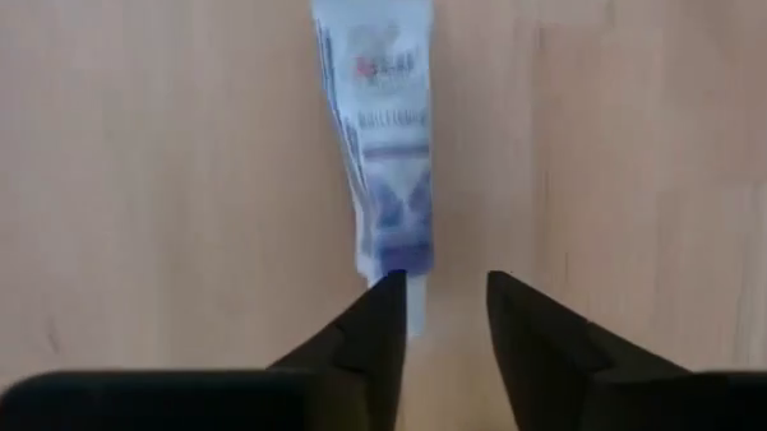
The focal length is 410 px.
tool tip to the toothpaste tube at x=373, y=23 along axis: 1.0 inches
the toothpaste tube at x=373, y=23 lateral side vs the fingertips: left
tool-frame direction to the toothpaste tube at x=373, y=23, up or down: up
